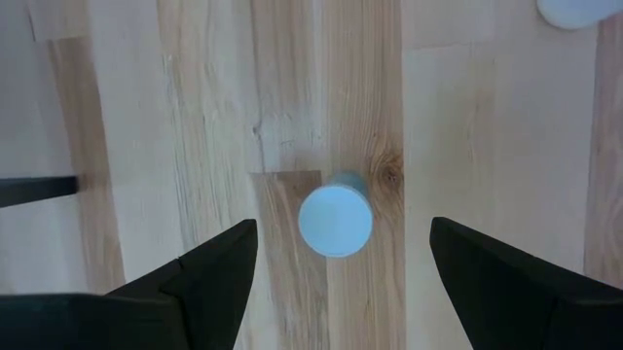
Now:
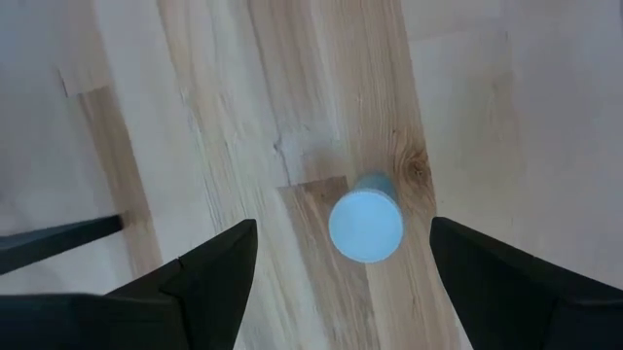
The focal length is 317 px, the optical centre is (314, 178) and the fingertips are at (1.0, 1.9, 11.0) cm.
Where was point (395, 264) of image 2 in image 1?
[356, 263]
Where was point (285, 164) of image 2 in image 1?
[262, 150]
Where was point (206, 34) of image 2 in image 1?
[200, 2]
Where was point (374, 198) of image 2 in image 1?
[348, 194]
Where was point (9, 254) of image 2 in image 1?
out of view
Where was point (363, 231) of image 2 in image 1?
[333, 226]
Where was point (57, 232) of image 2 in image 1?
[8, 186]
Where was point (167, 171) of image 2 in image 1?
[137, 139]
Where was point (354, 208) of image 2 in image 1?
[327, 202]
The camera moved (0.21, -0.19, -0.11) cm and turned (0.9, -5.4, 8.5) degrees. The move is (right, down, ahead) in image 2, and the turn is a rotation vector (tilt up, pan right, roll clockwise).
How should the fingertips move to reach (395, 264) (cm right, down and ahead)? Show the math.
In image 1: (356, 263)
Lens distortion: small
With the camera's turn undone = (356, 263) rotated by (-0.9, 5.4, -8.5) degrees = (400, 260)
Shift in x = 400 - 395 = 5 px, too small to triangulate
Depth by eye ≈ 17.5 cm
Right of the camera = (x - centre x) * depth / focal length = (395 - 314) * 17.5 / 317 = 4.5 cm
Down from the camera = (y - centre y) * depth / focal length = (264 - 178) * 17.5 / 317 = 4.7 cm
From the fingertips = (right, down, depth) - fingertips = (4.5, 4.7, 17.5) - (1.0, 1.9, 11.0) = (3.5, 2.8, 6.5) cm
Between the fingers? no
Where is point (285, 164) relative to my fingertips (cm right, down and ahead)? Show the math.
In image 1: (262, 150)
Lens distortion: small
With the camera's turn undone = (262, 150) rotated by (-0.9, 5.4, -8.5) degrees = (289, 161)
Shift in x = 289 - 285 = 4 px, too small to triangulate
Depth by eye ≈ 18.0 cm
Right of the camera = (x - centre x) * depth / focal length = (285 - 314) * 18.0 / 317 = -1.6 cm
Down from the camera = (y - centre y) * depth / focal length = (164 - 178) * 18.0 / 317 = -0.8 cm
From the fingertips = (right, down, depth) - fingertips = (-1.6, -0.8, 18.0) - (1.0, 1.9, 11.0) = (-2.6, -2.7, 7.0) cm
Between the fingers? no
